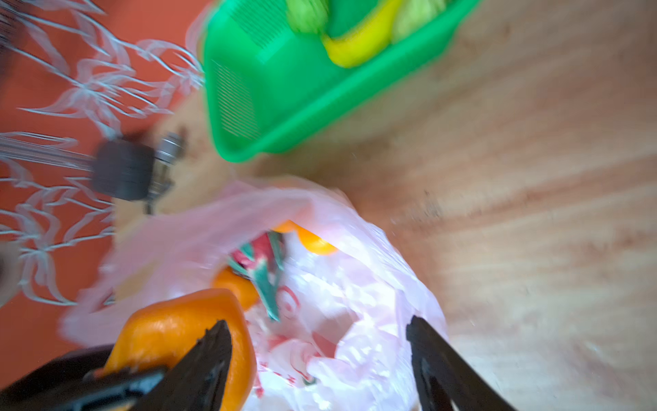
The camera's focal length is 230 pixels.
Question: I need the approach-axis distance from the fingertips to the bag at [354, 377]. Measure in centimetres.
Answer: Along where the gripper points, the separation between its tips and the bag at [354, 377] is 6.7 centimetres.

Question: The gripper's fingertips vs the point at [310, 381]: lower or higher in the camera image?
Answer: The gripper's fingertips are higher in the camera image.

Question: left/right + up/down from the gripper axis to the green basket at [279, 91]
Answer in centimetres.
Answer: The sideways and vertical offset from the gripper's axis to the green basket at [279, 91] is 7.0 centimetres left and 6.2 centimetres up.

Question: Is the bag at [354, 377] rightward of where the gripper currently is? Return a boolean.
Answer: True

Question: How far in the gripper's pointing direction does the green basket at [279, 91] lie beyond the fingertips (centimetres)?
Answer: In the gripper's forward direction, the gap from the tips to the green basket at [279, 91] measures 39.5 centimetres.

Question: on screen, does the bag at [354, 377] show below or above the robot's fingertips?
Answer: The bag at [354, 377] appears below the robot's fingertips in the photo.

